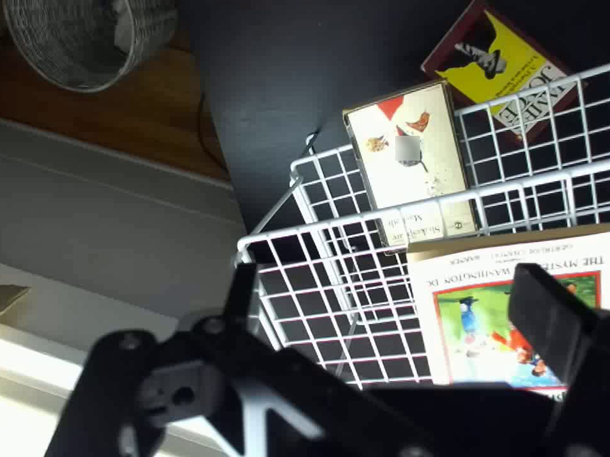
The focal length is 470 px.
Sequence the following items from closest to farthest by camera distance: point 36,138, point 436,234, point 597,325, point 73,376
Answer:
point 597,325 → point 436,234 → point 73,376 → point 36,138

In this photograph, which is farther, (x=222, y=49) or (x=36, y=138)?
(x=36, y=138)

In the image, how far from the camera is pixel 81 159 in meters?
1.254

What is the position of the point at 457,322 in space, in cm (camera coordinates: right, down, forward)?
(11.3, 7.0, 35.0)

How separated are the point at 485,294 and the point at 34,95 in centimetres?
140.5

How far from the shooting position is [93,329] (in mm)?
694

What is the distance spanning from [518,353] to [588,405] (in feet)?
0.994

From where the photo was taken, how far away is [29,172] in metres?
1.120

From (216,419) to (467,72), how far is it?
612 millimetres

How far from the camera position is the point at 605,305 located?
0.318 metres

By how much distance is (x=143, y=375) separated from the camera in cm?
9.7

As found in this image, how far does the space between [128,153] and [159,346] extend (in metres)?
1.348

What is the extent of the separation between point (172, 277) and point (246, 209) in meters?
0.203

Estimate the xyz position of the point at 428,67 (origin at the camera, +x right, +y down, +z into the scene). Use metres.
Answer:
(0.165, -0.216, 0.629)

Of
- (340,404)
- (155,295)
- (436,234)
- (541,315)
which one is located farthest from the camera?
(155,295)

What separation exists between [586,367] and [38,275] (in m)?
0.859

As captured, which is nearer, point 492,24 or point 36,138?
point 492,24

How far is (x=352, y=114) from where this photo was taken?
483 mm

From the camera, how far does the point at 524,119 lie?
631 millimetres

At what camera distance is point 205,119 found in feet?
4.079

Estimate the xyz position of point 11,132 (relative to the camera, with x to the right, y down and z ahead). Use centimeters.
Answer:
(-83.7, -27.4, 131.0)

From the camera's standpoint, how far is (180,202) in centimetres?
118.4
